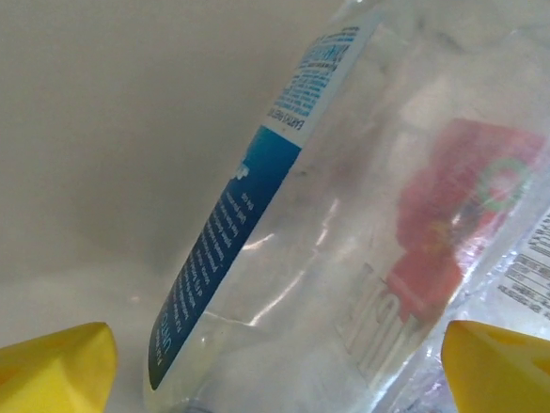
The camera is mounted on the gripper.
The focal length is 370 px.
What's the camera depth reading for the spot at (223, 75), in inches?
4.2
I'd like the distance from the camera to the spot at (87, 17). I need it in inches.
3.8
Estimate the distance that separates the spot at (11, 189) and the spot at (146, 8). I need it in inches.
2.5
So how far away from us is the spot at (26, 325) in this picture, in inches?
4.6
